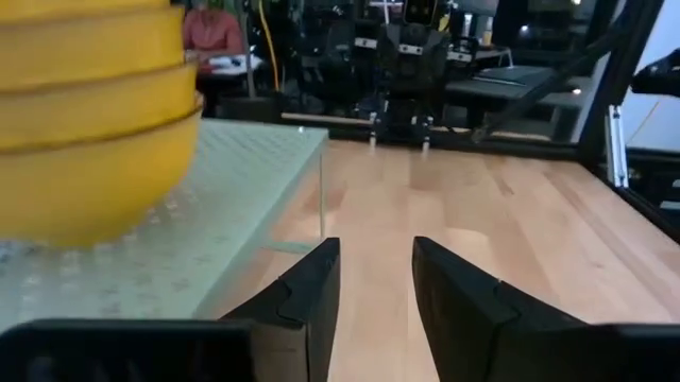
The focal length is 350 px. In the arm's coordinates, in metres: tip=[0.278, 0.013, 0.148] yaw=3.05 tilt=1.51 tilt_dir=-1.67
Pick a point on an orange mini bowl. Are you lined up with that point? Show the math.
Orange mini bowl: at (81, 189)
Where the gripper would land if it went straight down: below the image
Error right in the image ≈ -0.104 m
Error up in the image ≈ 0.019 m
Image right, in the arm's axes = (cos(yaw), sin(yaw)) = (cos(3.05), sin(3.05)) = (-0.996, 0.091)
Image up, in the arm's axes = (-sin(yaw), cos(yaw)) = (-0.091, -0.996)
Move = error right × image right + error up × image up = -0.104 × (-0.996, 0.091) + 0.019 × (-0.091, -0.996) = (0.102, -0.028) m
Goal = tip + move = (0.278, 0.013) + (0.102, -0.028) = (0.380, -0.015) m
Distance to move = √(0.102² + (-0.028)²) = 0.106 m
Lined up (within 0.02 m)? 0.106 ≥ 0.02, so no
